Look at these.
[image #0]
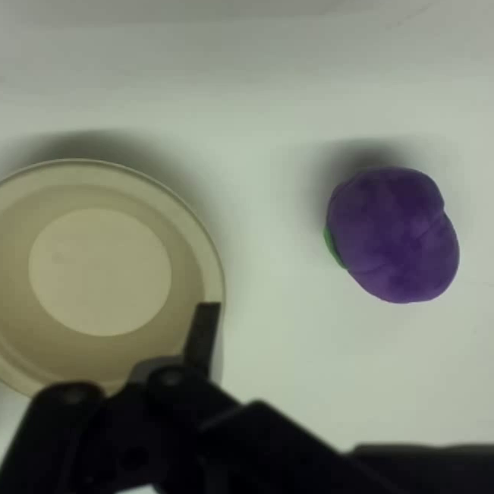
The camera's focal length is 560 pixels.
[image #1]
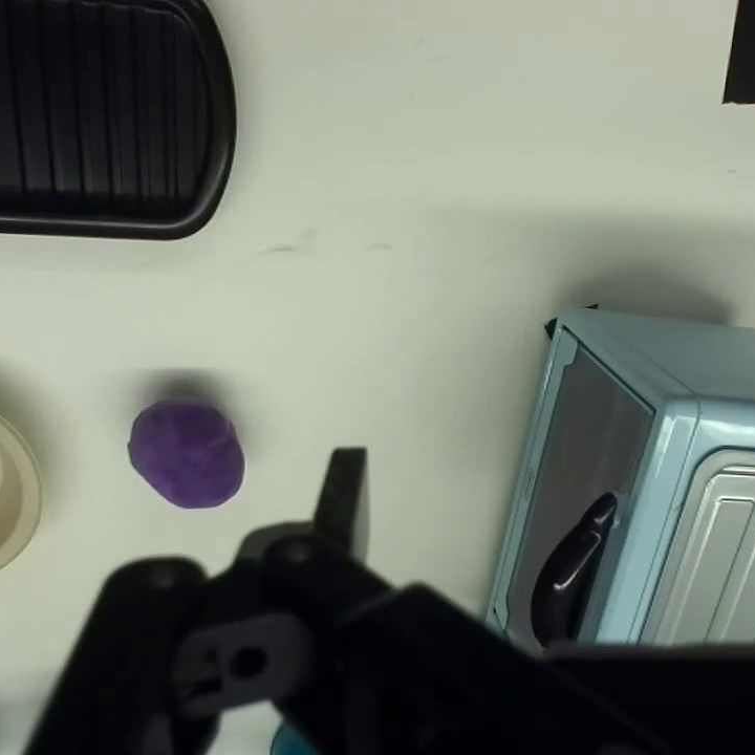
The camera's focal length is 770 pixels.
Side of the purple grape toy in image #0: right.
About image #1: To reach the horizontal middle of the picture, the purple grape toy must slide right.
